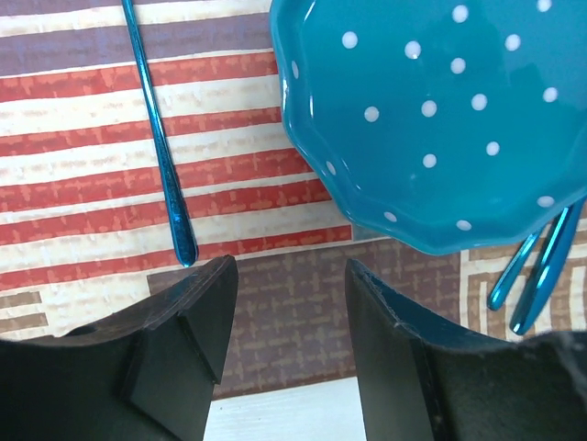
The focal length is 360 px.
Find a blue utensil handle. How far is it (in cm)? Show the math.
Location: (538, 288)
Opposite edges: (537, 260), (561, 271)
Apparent size = sqrt((561 - 537)^2 + (271 - 260)^2) = 26 px
Physical size: about 1.6 cm
Depth = focal length * physical size / apparent size = 360 * 1.6 / 26 = 22.2 cm
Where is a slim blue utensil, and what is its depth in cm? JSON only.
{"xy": [182, 234], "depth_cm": 19.2}
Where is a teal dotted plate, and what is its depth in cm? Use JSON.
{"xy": [435, 114], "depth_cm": 18.6}
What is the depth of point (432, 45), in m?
0.18
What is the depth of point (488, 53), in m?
0.18
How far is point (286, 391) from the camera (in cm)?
22.3
